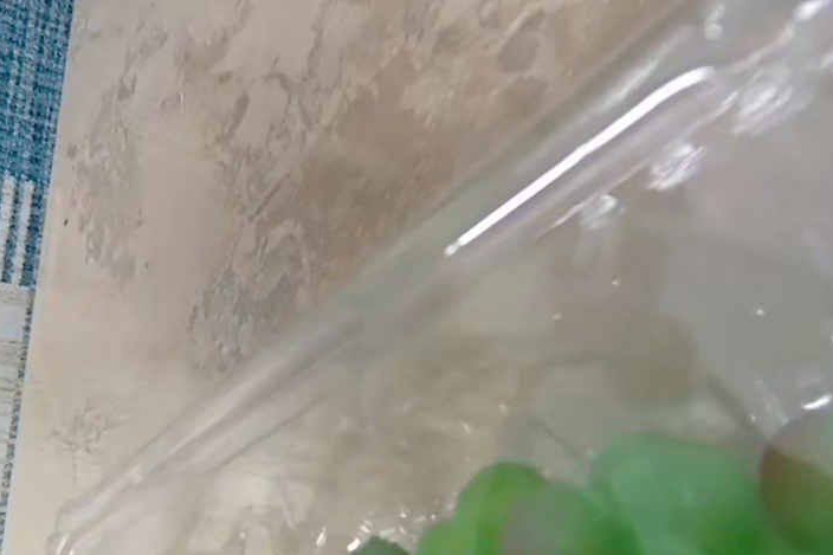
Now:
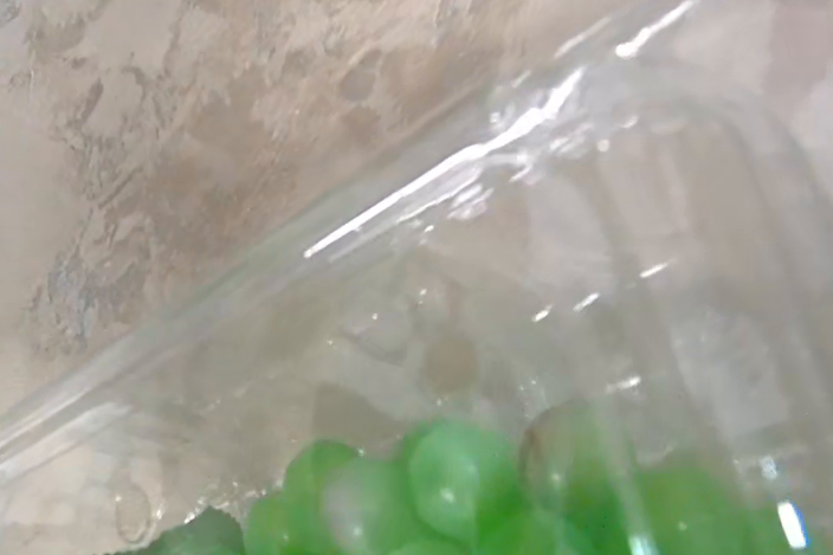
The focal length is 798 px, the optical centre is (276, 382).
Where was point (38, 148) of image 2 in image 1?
[189, 168]
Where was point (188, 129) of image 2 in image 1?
[335, 129]
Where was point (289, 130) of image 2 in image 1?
[443, 115]
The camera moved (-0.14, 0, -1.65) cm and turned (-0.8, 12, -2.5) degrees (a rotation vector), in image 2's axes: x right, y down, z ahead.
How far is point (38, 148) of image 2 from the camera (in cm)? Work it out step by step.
Match in image 1: (189, 168)
Lens distortion: small, but non-square pixels can throw off triangulation
Estimated depth ≈ 35.1 cm
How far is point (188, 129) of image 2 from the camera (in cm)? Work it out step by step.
Match in image 1: (335, 129)
Lens distortion: small, but non-square pixels can throw off triangulation
Estimated depth ≈ 27.7 cm
